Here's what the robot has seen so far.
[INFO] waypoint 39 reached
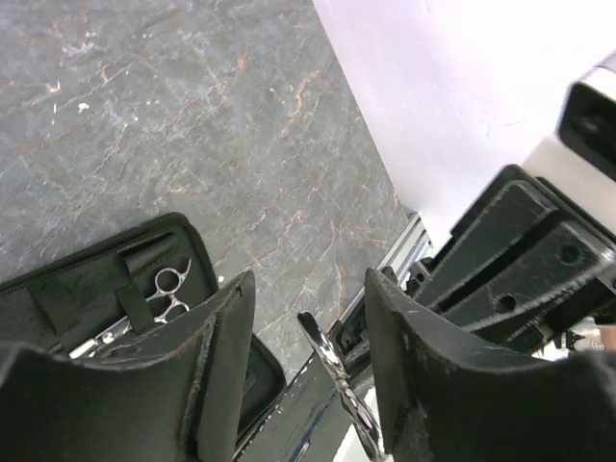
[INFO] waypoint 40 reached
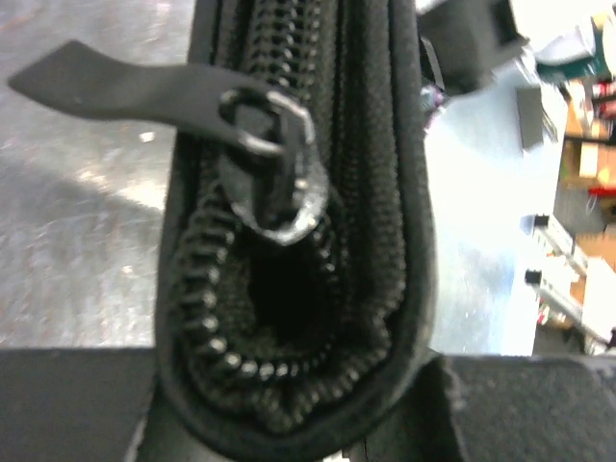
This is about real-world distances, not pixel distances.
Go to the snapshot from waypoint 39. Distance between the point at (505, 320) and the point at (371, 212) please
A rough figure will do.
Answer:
20 inches
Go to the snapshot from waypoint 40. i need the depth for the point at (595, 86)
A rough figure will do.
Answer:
122 inches
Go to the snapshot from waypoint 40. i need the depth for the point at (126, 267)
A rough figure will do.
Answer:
11 inches
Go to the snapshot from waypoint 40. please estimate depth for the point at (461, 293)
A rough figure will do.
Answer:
22 inches
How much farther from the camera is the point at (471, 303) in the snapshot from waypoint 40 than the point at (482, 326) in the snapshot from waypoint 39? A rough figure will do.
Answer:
16 inches
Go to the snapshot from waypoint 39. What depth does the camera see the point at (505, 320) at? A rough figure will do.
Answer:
7 inches
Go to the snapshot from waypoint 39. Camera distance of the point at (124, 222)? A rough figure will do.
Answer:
13 inches
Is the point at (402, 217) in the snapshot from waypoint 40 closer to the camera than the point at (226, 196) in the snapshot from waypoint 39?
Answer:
yes
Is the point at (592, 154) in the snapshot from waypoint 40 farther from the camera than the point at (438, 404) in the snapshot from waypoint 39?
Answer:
yes
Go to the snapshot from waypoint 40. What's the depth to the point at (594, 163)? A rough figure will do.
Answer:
111 inches
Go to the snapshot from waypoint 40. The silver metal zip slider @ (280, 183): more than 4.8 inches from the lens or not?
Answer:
no
